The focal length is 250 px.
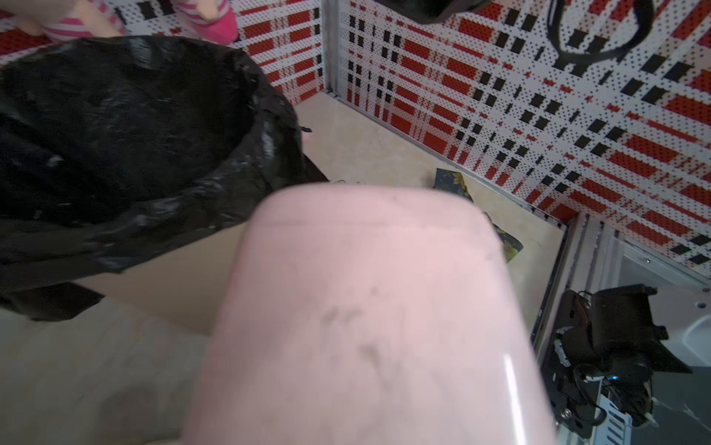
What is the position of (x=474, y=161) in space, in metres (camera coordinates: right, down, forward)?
(0.304, -0.144, 0.656)

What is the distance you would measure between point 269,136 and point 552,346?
48.9cm

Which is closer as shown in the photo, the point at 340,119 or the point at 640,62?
the point at 640,62

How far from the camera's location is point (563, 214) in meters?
0.593

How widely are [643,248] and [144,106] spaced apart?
0.890 m

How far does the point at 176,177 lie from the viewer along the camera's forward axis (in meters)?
0.332

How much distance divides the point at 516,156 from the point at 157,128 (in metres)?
0.673

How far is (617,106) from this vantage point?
16.93 inches

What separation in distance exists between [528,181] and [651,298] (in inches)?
14.73

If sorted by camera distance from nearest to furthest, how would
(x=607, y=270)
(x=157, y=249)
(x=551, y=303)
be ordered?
(x=157, y=249) → (x=551, y=303) → (x=607, y=270)

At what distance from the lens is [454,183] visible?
517mm

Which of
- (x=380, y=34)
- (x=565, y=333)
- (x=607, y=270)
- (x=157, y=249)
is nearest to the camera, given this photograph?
(x=157, y=249)

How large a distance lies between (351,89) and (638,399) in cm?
86.4

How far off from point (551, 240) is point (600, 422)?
290 millimetres

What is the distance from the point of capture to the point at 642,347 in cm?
27.0

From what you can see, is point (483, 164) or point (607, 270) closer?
point (607, 270)

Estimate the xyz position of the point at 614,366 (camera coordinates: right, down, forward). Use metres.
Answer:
(0.301, 0.162, 0.293)

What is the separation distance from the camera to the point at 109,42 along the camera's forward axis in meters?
0.237

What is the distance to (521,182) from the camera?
61.1 cm

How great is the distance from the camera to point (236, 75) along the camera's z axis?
24.4cm

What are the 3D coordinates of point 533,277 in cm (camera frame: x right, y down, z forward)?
(32.6, 10.0, 46.9)

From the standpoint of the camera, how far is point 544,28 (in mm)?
431

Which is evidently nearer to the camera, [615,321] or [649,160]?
[615,321]
